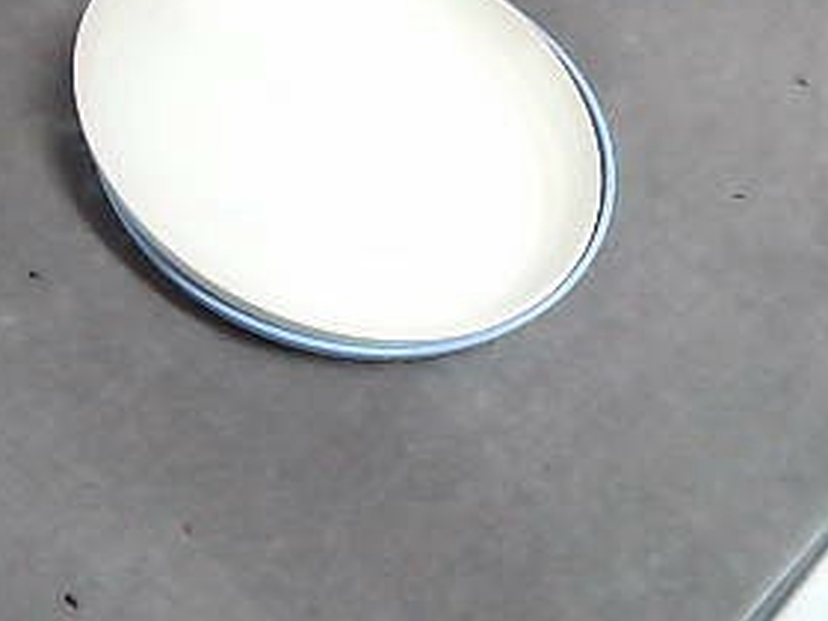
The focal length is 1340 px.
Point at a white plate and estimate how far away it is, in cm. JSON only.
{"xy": [362, 161], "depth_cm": 51.4}
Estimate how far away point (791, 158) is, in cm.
57.1
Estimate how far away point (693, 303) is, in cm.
52.0
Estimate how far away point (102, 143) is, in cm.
48.1
